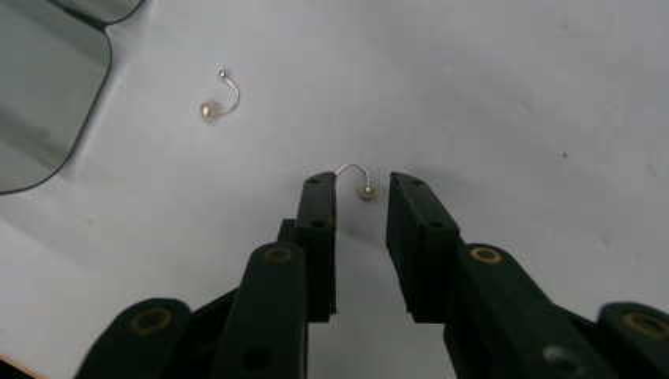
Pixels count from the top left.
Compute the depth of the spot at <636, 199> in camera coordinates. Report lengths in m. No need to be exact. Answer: Approximately 0.11 m
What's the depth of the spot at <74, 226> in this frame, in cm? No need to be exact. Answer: Approximately 13 cm
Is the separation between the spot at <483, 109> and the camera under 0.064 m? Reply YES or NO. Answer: NO
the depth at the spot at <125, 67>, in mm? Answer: Approximately 117 mm
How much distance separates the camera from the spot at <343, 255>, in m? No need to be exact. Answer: Approximately 0.12 m
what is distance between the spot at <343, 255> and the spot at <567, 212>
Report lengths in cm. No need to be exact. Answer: Approximately 8 cm
